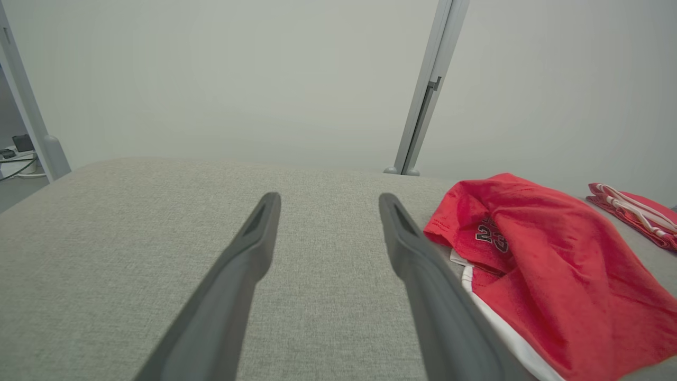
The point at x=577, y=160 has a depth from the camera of 76.1 centimetres.
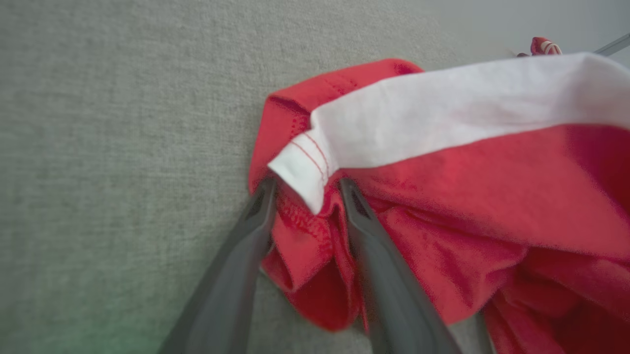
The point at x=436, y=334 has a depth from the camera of 5.3 centimetres.
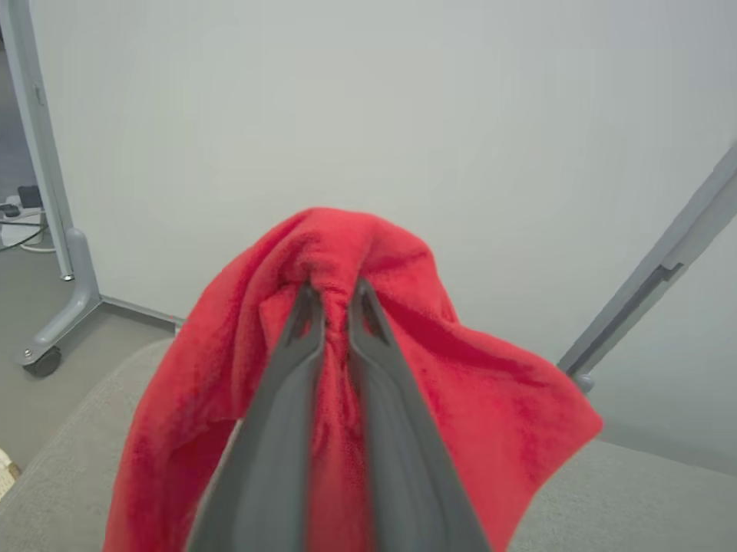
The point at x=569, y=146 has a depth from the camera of 49.1 centimetres.
